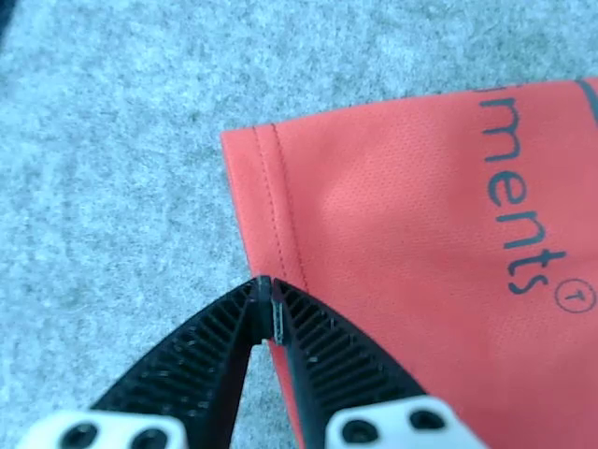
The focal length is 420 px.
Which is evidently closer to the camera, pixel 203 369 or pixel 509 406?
pixel 203 369

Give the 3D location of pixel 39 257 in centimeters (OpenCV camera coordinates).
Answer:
(-8.7, 1.4, 14.9)

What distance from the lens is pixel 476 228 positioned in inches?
5.63

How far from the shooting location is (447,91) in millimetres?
156

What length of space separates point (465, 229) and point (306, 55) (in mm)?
84

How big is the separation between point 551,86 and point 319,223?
91mm

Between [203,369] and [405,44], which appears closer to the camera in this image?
[203,369]

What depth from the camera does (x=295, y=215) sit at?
14.3 centimetres

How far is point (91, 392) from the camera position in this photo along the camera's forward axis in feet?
0.49

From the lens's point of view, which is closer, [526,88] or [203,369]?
[203,369]

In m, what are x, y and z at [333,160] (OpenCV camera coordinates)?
(0.015, -0.020, 0.144)

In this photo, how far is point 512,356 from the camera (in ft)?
0.47

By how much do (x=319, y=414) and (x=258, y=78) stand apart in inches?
4.64

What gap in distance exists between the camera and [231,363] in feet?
0.31

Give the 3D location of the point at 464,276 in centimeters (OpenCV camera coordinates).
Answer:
(6.0, 1.9, 14.4)

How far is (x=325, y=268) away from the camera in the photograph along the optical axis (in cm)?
14.3

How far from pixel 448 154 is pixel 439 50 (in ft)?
0.14

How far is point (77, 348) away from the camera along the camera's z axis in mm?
148

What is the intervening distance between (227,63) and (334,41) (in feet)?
0.13

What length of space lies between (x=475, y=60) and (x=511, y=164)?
0.137 ft

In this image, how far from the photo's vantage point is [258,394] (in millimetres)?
148
